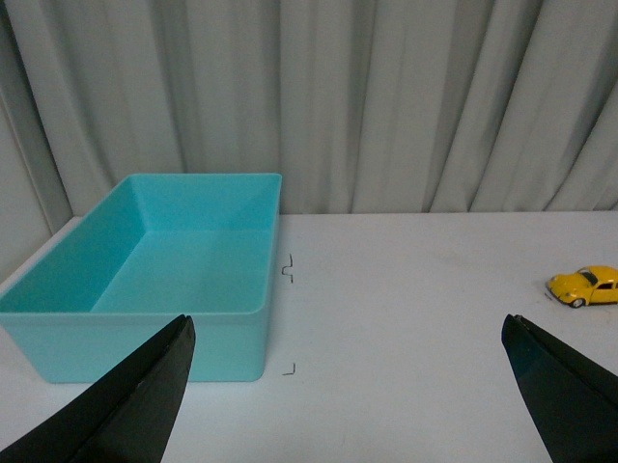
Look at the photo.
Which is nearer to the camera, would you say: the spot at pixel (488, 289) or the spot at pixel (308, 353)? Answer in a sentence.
The spot at pixel (308, 353) is nearer.
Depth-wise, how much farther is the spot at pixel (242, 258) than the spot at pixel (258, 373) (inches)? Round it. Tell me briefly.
Roughly 7 in.
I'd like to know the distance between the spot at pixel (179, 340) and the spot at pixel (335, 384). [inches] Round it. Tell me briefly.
Roughly 13 in in a straight line.
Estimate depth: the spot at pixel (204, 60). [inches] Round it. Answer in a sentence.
The camera is 21 in from the spot at pixel (204, 60).
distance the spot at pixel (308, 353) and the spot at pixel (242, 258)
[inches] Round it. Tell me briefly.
roughly 8 in
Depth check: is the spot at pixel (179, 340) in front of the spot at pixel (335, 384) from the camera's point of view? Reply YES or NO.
YES
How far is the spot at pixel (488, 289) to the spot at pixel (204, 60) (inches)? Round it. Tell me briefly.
About 20 in.
